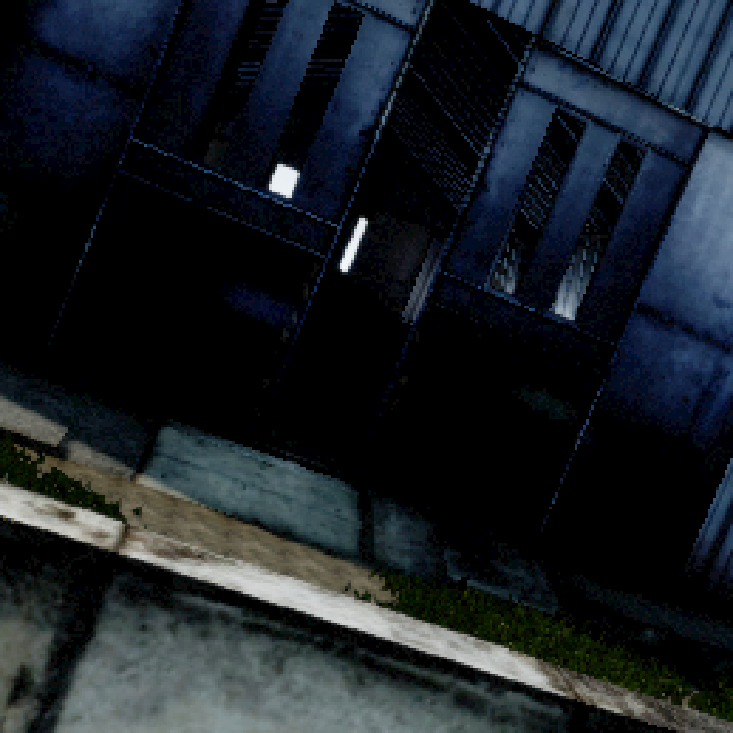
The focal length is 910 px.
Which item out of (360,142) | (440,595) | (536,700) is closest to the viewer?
(536,700)

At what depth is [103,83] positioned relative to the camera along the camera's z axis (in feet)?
62.6

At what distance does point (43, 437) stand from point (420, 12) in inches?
449

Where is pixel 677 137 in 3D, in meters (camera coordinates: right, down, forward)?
(7.14, -5.24, 20.13)

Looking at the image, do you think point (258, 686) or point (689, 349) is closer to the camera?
point (258, 686)

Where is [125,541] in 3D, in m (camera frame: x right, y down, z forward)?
(-0.55, 0.41, 2.16)

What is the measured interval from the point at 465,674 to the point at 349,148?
17878 millimetres

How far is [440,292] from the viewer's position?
65.3 feet

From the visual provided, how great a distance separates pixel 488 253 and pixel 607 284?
2.91 metres

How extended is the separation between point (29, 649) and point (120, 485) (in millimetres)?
14294

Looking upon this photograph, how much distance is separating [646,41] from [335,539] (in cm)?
1291

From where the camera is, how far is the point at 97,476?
15.9 m

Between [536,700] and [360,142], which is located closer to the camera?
[536,700]

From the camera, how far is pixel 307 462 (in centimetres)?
2014

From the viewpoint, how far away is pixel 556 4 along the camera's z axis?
64.2 feet

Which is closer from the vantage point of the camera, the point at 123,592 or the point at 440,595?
the point at 123,592

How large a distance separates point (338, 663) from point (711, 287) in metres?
20.6

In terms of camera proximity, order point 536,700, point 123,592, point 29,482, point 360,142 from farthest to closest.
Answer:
point 360,142
point 29,482
point 536,700
point 123,592

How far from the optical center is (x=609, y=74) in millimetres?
19685

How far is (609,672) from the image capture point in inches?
596

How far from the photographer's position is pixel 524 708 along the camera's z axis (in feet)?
7.40

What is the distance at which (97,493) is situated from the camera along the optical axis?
14.4 metres

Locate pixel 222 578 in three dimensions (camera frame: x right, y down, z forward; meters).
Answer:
(-0.33, 0.50, 2.16)
